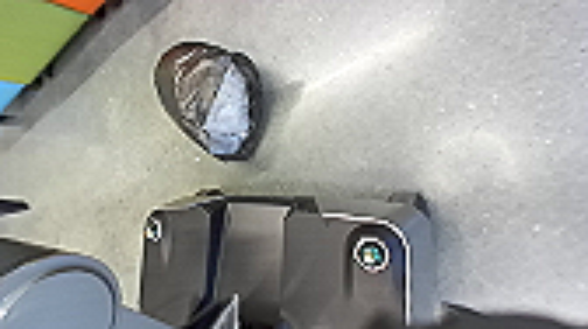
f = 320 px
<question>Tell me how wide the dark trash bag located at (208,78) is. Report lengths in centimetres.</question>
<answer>26.5 centimetres.</answer>
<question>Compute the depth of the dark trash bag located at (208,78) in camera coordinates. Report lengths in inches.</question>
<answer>30.9 inches.</answer>
